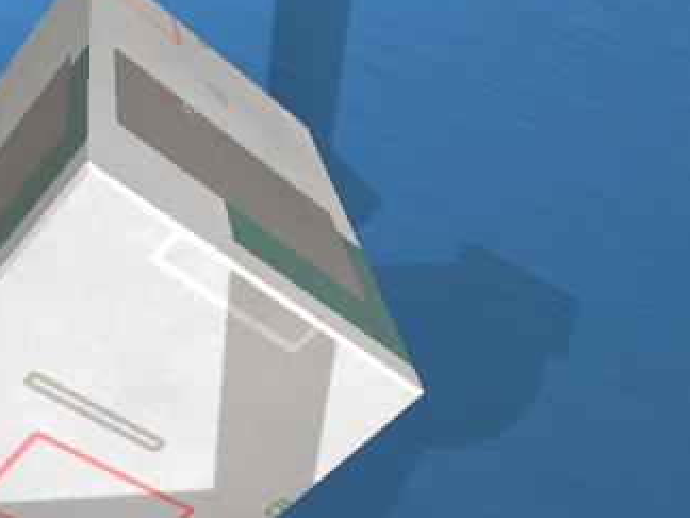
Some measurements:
How do the box at x=130, y=303 and the point at x=399, y=246 compare, which is closer to the camera?
the box at x=130, y=303
Guess how far the point at x=629, y=41 is from the lens.
0.226 m
Which is the far one, the point at x=424, y=218 or the point at x=177, y=316?
the point at x=424, y=218
Depth to the point at x=580, y=444, please.
0.300 m
From the camera's point of view, is the point at x=478, y=499 more than 0.2 m away?
yes
